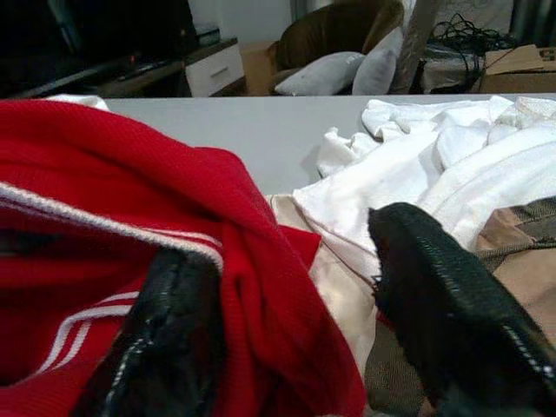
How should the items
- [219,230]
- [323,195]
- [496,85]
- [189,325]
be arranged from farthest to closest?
[496,85] → [323,195] → [219,230] → [189,325]

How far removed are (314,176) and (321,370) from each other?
0.356 m

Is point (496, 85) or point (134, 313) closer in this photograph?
point (134, 313)

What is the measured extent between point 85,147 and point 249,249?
1.81 inches

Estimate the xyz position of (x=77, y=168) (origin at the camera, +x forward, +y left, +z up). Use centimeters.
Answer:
(8.4, 4.9, 0.8)

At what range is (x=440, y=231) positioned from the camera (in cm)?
8.0

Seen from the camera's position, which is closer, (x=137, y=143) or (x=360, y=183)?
(x=137, y=143)

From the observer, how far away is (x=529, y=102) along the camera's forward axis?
0.450 meters

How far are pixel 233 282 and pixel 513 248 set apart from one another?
14.2 cm

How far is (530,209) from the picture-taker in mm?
183

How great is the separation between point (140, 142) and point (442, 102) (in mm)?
531

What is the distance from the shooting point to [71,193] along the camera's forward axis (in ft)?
0.273

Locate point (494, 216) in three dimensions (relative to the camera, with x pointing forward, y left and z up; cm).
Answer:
(18.5, -11.3, -0.7)

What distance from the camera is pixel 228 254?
3.19 inches

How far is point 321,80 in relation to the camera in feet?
4.051

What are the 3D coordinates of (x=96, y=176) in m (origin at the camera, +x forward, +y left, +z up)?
(0.085, 0.045, 0.007)

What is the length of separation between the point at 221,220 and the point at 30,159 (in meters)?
0.046

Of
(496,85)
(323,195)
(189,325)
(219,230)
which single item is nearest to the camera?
(189,325)

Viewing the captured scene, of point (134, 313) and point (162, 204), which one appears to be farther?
point (162, 204)

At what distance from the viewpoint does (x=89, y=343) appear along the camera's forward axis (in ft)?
0.312

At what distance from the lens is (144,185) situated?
0.284 ft

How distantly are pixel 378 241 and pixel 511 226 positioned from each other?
0.411 ft

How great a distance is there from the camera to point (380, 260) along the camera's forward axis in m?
0.090
